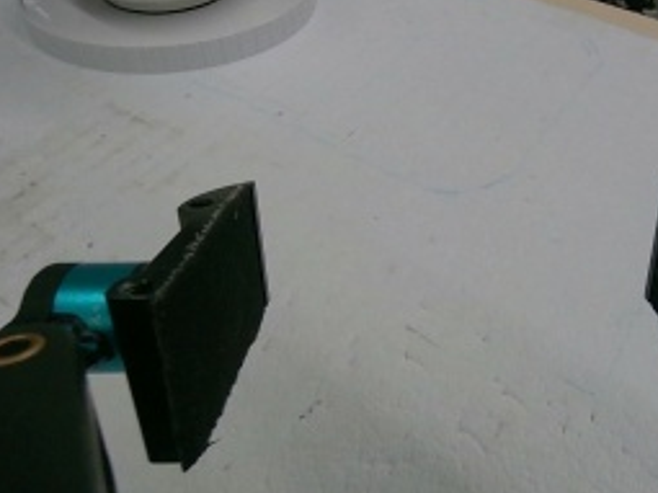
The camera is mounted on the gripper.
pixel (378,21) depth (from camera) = 33.6 centimeters
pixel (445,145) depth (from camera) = 25.2 centimeters
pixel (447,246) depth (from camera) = 21.1 centimeters
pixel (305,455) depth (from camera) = 16.1 centimeters
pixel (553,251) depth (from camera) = 20.5 centimeters
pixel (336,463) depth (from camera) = 15.8 centimeters
